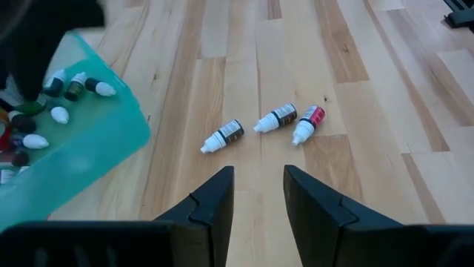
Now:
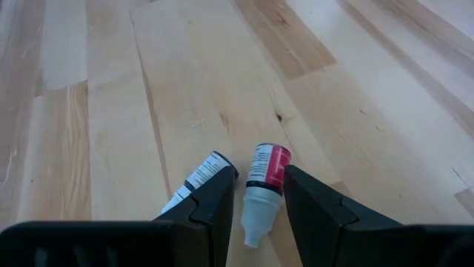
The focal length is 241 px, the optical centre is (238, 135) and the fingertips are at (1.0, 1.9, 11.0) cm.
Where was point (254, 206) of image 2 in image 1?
[301, 127]
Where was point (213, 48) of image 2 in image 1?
[299, 56]
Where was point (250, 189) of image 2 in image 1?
[302, 121]
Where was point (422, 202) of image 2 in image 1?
[384, 153]
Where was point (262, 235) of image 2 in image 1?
[301, 142]
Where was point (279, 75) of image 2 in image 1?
[333, 79]
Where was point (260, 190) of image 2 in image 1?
[306, 122]
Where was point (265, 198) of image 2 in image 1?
[308, 126]
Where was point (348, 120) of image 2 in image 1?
[362, 110]
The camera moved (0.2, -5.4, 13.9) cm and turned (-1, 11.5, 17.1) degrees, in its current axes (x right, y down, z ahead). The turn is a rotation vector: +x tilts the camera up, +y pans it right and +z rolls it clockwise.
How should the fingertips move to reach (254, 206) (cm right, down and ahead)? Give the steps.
In image 1: (301, 127)
Lens distortion: small
Corrected for the turn = (301, 127) rotated by (1, -11.5, -17.1) degrees = (246, 113)
Disparity in y = 113 - 206 = -93 px
Pixels from centre = 113 - 135 = -22 px
Depth = (focal length × move down - pixels from centre × move ahead) / disparity = (241 × (-5.4) - (-22) × 13.9) / (-93) = (-1301.4 - (-305.8)) / (-93) = -995.6 / (-93) = 10.7 cm
Right of the camera = (x - centre x) × depth / focal length = (254 - 238) × 10.7 / 241 = 0.7 cm
Down from the camera = (y - centre y) × depth / focal length = (206 - 135) × 10.7 / 241 = 3.2 cm
From the fingertips = (right, down, depth) - fingertips = (0.7, 3.2, 10.7) - (1.0, 1.9, 11.0) = (-0.3, 1.3, -0.3) cm
Between the fingers? maybe
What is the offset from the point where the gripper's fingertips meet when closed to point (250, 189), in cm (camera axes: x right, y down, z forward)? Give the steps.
In image 1: (302, 121)
Lens distortion: small
Corrected for the turn = (302, 121) rotated by (1, -11.5, -17.1) degrees = (246, 107)
Disparity in y = 107 - 189 = -82 px
Pixels from centre = 107 - 135 = -28 px
Depth = (focal length × move down - pixels from centre × move ahead) / disparity = (241 × (-5.4) - (-28) × 13.9) / (-82) = (-1301.4 - (-389.2)) / (-82) = -912.2 / (-82) = 11.1 cm
Right of the camera = (x - centre x) × depth / focal length = (250 - 238) × 11.1 / 241 = 0.6 cm
Down from the camera = (y - centre y) × depth / focal length = (189 - 135) × 11.1 / 241 = 2.5 cm
From the fingertips = (right, down, depth) - fingertips = (0.6, 2.5, 11.1) - (1.0, 1.9, 11.0) = (-0.4, 0.6, 0.1) cm
Between the fingers? yes
